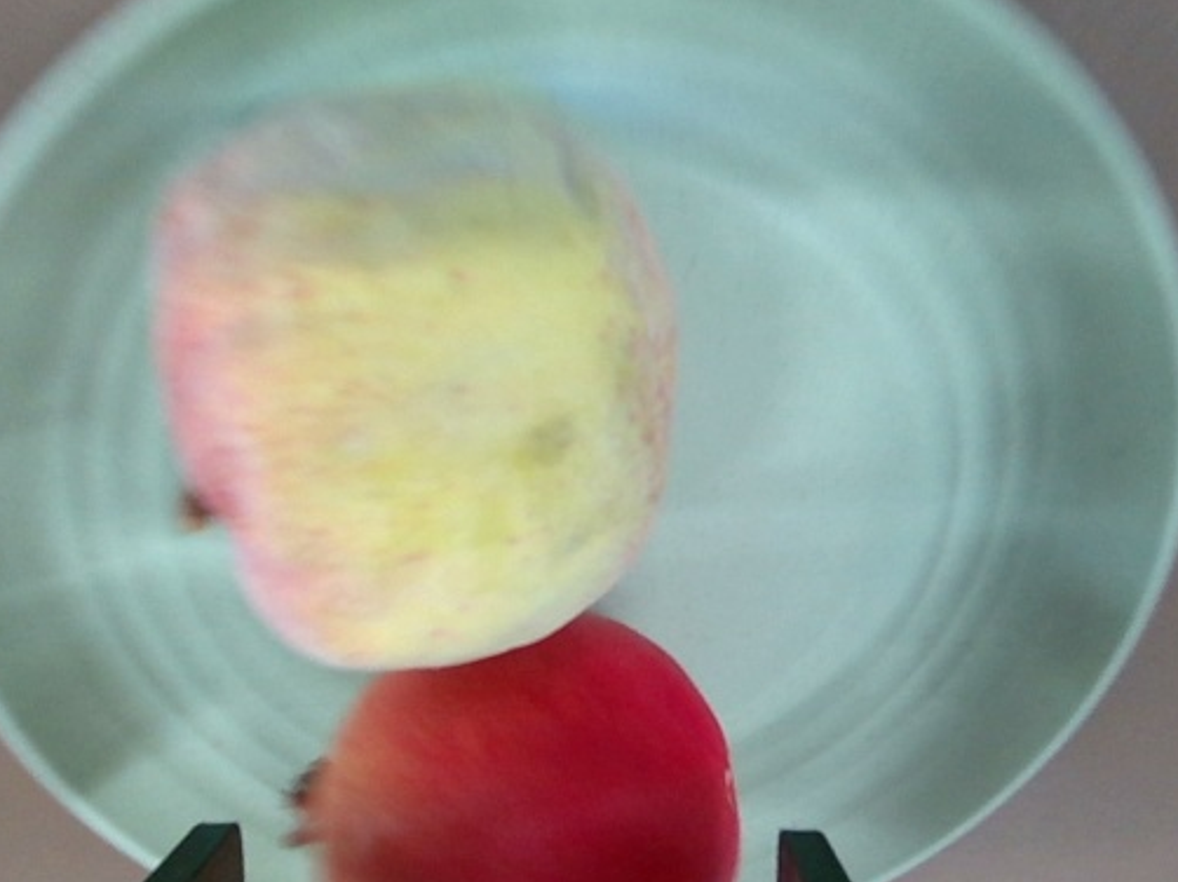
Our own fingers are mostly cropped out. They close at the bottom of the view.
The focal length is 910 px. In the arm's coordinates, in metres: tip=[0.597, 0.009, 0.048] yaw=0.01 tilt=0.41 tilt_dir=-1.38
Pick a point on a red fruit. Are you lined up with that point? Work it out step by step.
Red fruit: pixel (522, 815)
Going straight down, the gripper lands at: (518, 850)
Gap right in the image ≈ 0.001 m
Gap up in the image ≈ 0.027 m
Image right, in the arm's axes = (cos(yaw), sin(yaw)) = (cos(0.01), sin(0.01)) = (1.000, 0.010)
Image up, in the arm's axes = (-sin(yaw), cos(yaw)) = (-0.010, 1.000)
Move = gap right × image right + gap up × image up = 0.001 × (1.000, 0.010) + 0.027 × (-0.010, 1.000) = (0.001, 0.027) m
New position = tip + move = (0.597, 0.009) + (0.001, 0.027) = (0.598, 0.036) m
Distance to move = √(0.001² + 0.027²) = 0.027 m
Lined up (within 0.02 m)? 0.027 ≥ 0.02, so no
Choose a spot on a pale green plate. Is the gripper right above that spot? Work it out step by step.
Pale green plate: pixel (904, 568)
Going straight down, the gripper lands at: (518, 850)
Gap right in the image ≈ 0.086 m
Gap up in the image ≈ 0.025 m
Image right, in the arm's axes = (cos(yaw), sin(yaw)) = (cos(0.01), sin(0.01)) = (1.000, 0.010)
Image up, in the arm's axes = (-sin(yaw), cos(yaw)) = (-0.010, 1.000)
Move = gap right × image right + gap up × image up = 0.086 × (1.000, 0.010) + 0.025 × (-0.010, 1.000) = (0.086, 0.026) m
New position = tip + move = (0.597, 0.009) + (0.086, 0.026) = (0.683, 0.035) m
Distance to move = √(0.086² + 0.026²) = 0.090 m
Lined up (within 0.02 m)? 0.090 ≥ 0.02, so no
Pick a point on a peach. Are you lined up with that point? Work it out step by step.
Peach: pixel (418, 327)
Going straight down, the gripper lands at: (518, 850)
Gap right in the image ≈ -0.008 m
Gap up in the image ≈ 0.103 m
Image right, in the arm's axes = (cos(yaw), sin(yaw)) = (cos(0.01), sin(0.01)) = (1.000, 0.010)
Image up, in the arm's axes = (-sin(yaw), cos(yaw)) = (-0.010, 1.000)
Move = gap right × image right + gap up × image up = -0.008 × (1.000, 0.010) + 0.103 × (-0.010, 1.000) = (-0.009, 0.103) m
New position = tip + move = (0.597, 0.009) + (-0.009, 0.103) = (0.588, 0.112) m
Distance to move = √((-0.009)² + 0.103²) = 0.103 m
Lined up (within 0.02 m)? 0.103 ≥ 0.02, so no
